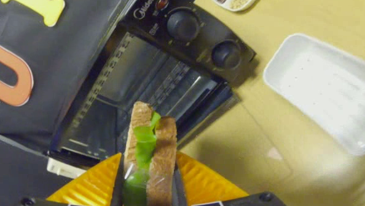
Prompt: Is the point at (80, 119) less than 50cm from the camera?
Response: yes

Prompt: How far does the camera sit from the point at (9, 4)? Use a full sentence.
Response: The range from the camera to the point at (9, 4) is 38.5cm.

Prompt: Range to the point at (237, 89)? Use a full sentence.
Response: The point at (237, 89) lies at roughly 29.2cm from the camera.

